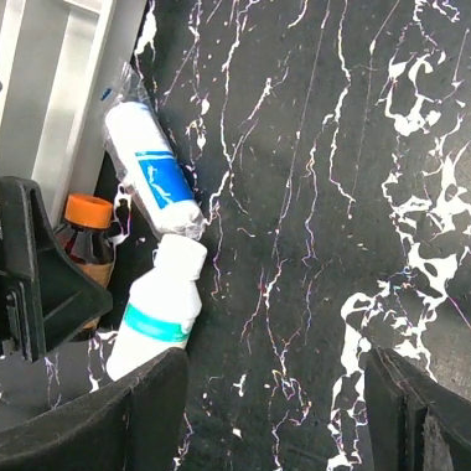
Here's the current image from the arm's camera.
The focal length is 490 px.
So is the white bottle at column 165, row 304 left of the fingers, or right of them?
a. right b. left
b.
what sideways move puts the gripper in line with the orange cap at column 91, row 211?
a. 12 centimetres to the right b. 12 centimetres to the left
b.
Estimate how much forward motion is left before the fingertips draw level with the orange cap at column 91, row 211.
a. 29 centimetres b. 9 centimetres c. 5 centimetres d. 16 centimetres
d.
Find the distance between the white bottle at column 165, row 304 and the camera.
a. 129 centimetres b. 62 centimetres c. 30 centimetres d. 14 centimetres
c.
